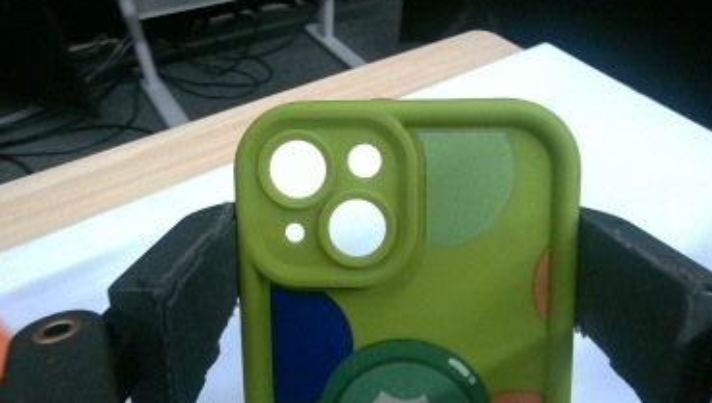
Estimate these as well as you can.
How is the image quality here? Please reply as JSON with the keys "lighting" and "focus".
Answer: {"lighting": "bright on the white surface, dark in the background", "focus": "slightly soft, but the main object is clear"}
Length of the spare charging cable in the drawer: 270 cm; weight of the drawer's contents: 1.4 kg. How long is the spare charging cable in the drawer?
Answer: The spare charging cable in the drawer is 270 cm long.
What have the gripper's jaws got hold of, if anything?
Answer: The jaws are holding a green phone case by its sides.
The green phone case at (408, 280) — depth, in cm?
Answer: roughly 8.4 cm
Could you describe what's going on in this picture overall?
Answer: A green phone case with colourful rounded shapes on it is held upright between two dark gripper jaws. Behind it is a white surface with a light wooden edge, and beyond that are black cables on a dark floor near some pale metal legs.
